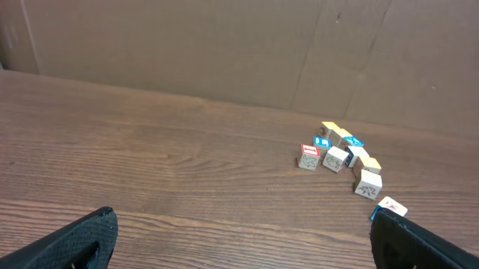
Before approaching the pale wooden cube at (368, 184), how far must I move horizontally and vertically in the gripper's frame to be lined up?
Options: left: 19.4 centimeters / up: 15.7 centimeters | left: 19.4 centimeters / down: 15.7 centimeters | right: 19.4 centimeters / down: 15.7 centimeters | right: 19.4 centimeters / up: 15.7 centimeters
right: 19.4 centimeters / down: 15.7 centimeters
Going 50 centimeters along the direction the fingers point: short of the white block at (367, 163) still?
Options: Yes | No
No
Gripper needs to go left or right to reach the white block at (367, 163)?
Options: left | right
right
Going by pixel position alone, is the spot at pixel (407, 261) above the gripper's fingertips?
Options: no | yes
no
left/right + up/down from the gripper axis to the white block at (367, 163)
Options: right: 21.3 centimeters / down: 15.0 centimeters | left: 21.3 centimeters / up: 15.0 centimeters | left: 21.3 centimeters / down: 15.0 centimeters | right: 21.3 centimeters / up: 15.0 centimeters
right: 21.3 centimeters / down: 15.0 centimeters
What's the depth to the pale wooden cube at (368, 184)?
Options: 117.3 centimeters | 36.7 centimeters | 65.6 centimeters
36.7 centimeters
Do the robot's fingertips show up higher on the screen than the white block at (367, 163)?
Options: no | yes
no
